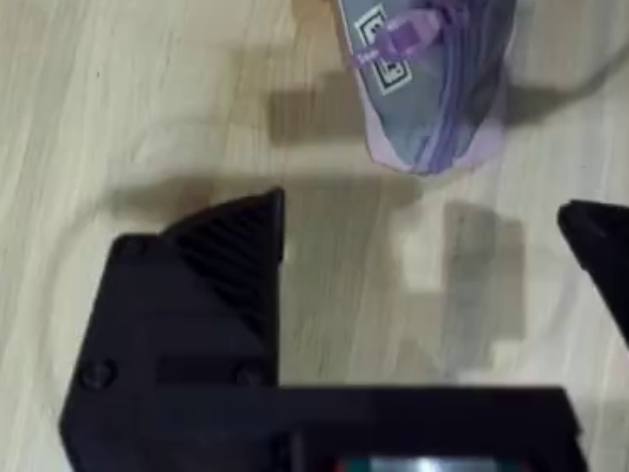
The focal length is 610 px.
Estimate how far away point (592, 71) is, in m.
0.354
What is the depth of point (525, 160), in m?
0.348
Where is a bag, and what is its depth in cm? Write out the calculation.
Pixel: (428, 36)
Endpoints: (341, 15), (510, 34)
Apparent span = √((510 − 341)² + (34 − 15)²) = 170 px
Physical span ≈ 8.4 cm
Depth = focal length × physical span / apparent span = 610 × 8.4 / 170 = 30.1 cm
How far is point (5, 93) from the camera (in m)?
0.346
